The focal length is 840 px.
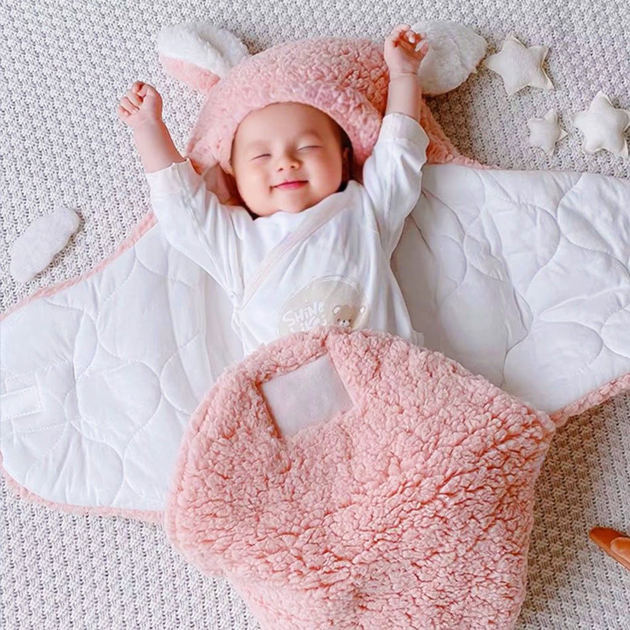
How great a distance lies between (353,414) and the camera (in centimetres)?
103

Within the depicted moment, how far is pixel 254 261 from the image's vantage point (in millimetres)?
1118

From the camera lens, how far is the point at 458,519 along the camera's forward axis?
99cm

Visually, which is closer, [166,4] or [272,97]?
[272,97]

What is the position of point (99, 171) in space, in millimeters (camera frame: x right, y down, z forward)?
(-324, -216, 1270)

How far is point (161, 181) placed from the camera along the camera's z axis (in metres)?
1.11

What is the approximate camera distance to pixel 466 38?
48.5 inches

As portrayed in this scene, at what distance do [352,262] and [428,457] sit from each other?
27 cm

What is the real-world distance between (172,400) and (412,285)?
37 cm

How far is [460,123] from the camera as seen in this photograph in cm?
125

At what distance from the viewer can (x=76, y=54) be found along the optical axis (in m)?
1.30

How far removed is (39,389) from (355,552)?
0.51 m

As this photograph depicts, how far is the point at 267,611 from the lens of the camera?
3.43 ft

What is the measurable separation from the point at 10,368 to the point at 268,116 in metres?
0.51

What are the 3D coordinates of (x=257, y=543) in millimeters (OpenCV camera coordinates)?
(-68, 269, 994)

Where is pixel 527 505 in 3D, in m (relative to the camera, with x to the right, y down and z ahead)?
(0.27, 0.24, 1.05)

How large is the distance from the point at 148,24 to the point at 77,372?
0.54 meters

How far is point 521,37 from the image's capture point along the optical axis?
126 centimetres

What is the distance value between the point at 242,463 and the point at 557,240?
53 centimetres

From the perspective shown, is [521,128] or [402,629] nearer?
[402,629]
